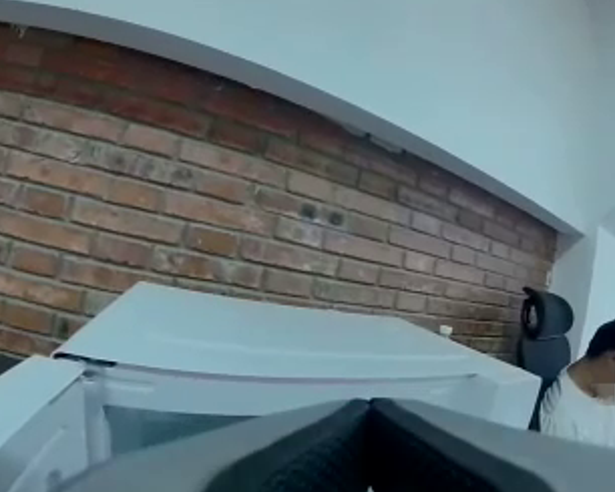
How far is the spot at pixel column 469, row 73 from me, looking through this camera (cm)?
About 69.8cm.
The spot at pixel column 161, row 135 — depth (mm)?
Looks like 614mm.
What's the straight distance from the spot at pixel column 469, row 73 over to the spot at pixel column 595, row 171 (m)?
My estimate is 0.817m.
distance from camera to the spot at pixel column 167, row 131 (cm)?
That's 61.7cm.
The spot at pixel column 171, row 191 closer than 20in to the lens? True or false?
False.
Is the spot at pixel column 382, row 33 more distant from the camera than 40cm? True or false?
True.
